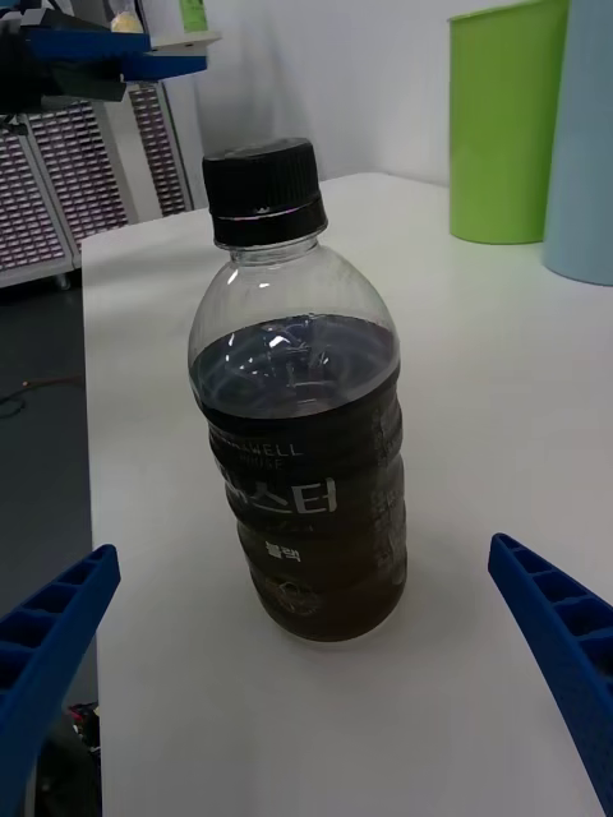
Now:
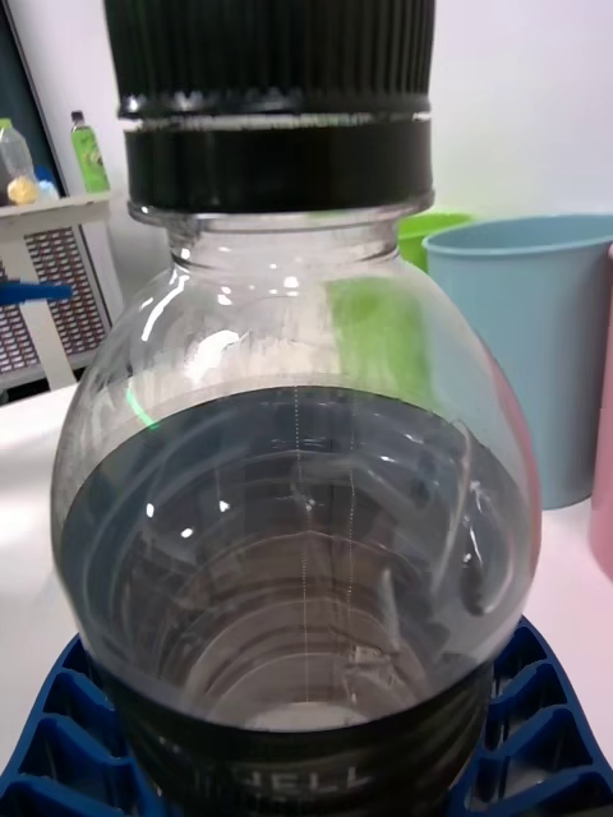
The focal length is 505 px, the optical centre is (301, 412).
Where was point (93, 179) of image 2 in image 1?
[193, 20]
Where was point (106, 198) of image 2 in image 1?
[205, 38]
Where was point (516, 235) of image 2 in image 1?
out of view
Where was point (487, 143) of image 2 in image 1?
out of view
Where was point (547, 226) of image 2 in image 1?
out of view
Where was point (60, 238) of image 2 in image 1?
[147, 107]
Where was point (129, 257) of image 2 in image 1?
[218, 122]
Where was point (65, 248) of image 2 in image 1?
[152, 118]
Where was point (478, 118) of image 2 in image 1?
out of view
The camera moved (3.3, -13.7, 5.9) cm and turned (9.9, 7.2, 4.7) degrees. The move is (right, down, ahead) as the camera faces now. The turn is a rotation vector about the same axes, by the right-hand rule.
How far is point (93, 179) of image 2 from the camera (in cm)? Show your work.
Match in image 1: (193, 20)
Lens distortion: too large to triangulate
Depth ≈ 138.7 cm
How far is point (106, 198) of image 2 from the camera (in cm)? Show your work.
Match in image 1: (205, 38)
Lens distortion: too large to triangulate
Depth ≈ 137.2 cm
